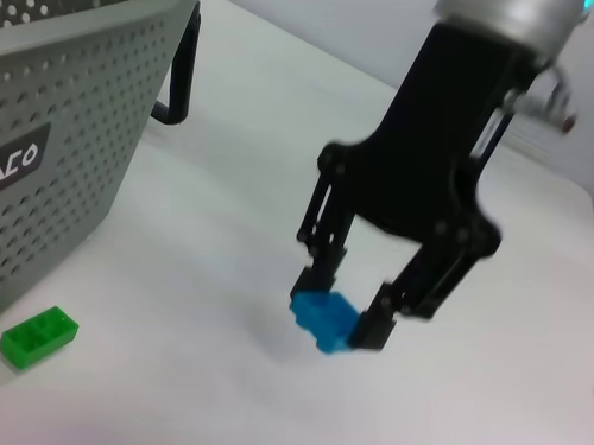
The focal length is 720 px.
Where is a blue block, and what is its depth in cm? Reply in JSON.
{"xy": [326, 315], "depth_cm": 35.5}
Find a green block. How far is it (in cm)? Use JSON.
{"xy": [49, 331], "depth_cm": 32.5}
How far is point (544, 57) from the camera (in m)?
0.30
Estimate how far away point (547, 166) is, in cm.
87.8
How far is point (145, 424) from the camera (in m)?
0.32
